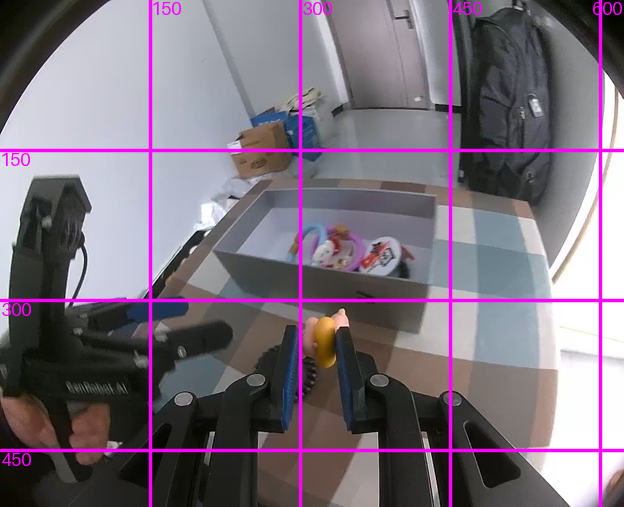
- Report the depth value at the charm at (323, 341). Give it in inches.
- 4.4 in.
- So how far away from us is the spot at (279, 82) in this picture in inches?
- 50.2 in.
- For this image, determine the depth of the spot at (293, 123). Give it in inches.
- 45.3 in.
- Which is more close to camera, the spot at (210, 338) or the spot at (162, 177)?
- The spot at (210, 338).
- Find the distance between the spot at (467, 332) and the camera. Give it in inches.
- 6.2 in.
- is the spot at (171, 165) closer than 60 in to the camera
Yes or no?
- Yes.
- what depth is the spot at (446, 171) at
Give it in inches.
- 40.2 in.
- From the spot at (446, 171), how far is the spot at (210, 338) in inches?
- 50.0 in.
